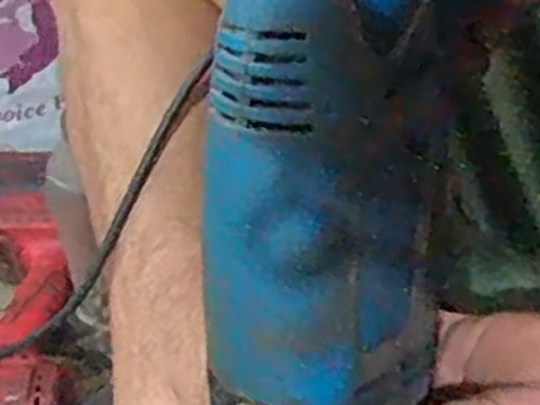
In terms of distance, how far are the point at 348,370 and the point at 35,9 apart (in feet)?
1.598

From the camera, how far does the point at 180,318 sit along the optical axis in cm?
42.9

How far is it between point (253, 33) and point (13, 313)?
392 mm

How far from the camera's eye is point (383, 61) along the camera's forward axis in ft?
0.875

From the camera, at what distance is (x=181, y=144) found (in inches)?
17.01

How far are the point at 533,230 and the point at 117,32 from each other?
0.219m

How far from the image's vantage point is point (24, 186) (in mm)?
640

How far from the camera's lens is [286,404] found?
0.292 meters

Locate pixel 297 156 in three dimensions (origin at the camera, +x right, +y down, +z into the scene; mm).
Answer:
(7, -14, 264)

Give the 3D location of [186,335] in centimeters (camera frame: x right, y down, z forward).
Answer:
(-4.1, 6.5, 42.7)

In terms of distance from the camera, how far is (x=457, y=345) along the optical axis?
335 millimetres

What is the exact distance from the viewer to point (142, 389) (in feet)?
1.396

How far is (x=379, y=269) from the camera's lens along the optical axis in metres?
0.286

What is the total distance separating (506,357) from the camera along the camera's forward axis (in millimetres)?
314

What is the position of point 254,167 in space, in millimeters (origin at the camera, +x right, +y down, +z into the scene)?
(-5, -10, 267)
